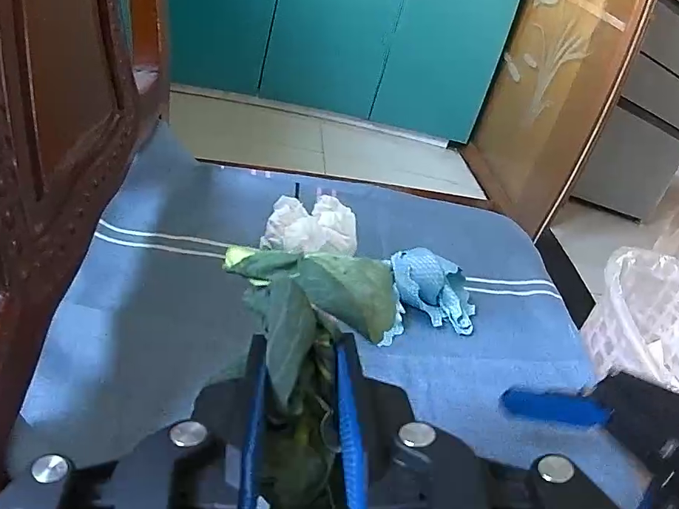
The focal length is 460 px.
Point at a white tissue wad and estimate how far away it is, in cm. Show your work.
Pixel: (330, 228)
Opposite edges: (267, 221), (355, 226)
Apparent size = √((355 - 267)² + (226 - 221)²) = 88 px
True size ≈ 6.6 cm
Depth = focal length · true size / apparent size = 460 · 6.6 / 88 = 34.5 cm
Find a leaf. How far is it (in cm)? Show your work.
Pixel: (289, 322)
Opposite edges: (267, 345), (312, 345)
Apparent size = 312 - 267 = 45 px
True size ≈ 1.1 cm
Depth = focal length · true size / apparent size = 460 · 1.1 / 45 = 11.2 cm
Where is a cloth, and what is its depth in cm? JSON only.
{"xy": [429, 282], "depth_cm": 32.5}
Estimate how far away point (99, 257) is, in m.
0.314
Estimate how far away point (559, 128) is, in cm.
114.5
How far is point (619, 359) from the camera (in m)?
0.315
